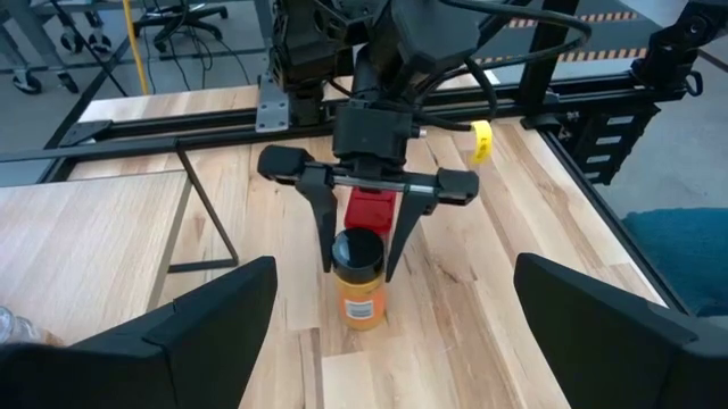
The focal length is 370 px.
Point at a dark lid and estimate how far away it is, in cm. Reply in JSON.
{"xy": [357, 249], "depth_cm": 30.5}
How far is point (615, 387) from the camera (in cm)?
7.0
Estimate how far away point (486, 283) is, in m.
0.406
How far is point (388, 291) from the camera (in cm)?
40.3
